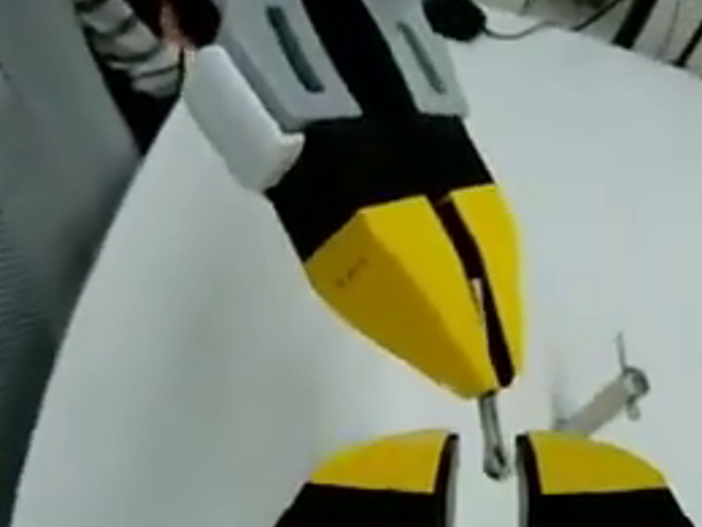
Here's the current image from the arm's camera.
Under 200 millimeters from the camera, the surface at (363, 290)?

Yep.

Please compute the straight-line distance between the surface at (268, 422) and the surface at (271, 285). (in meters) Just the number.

0.069

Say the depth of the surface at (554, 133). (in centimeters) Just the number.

38.7

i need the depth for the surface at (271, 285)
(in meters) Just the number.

0.274

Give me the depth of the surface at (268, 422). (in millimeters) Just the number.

233

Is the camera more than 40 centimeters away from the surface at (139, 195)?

Nope.

